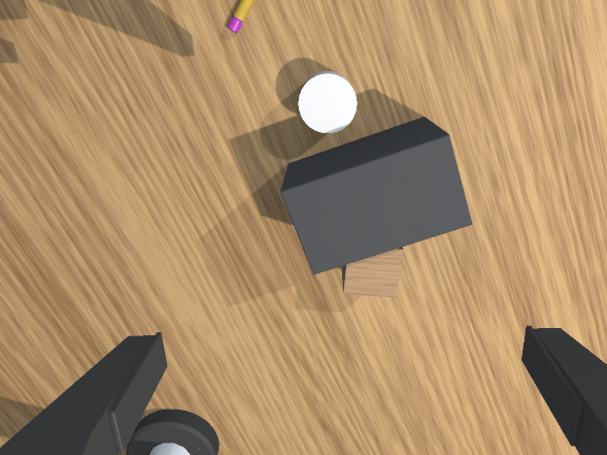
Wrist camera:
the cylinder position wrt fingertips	left 1 cm, up 4 cm, forward 23 cm
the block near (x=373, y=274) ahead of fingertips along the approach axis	22 cm
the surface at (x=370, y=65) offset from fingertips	right 2 cm, up 6 cm, forward 26 cm
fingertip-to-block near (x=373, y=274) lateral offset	right 3 cm
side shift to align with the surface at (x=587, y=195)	right 21 cm
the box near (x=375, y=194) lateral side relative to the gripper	right
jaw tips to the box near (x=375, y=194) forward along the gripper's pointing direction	18 cm
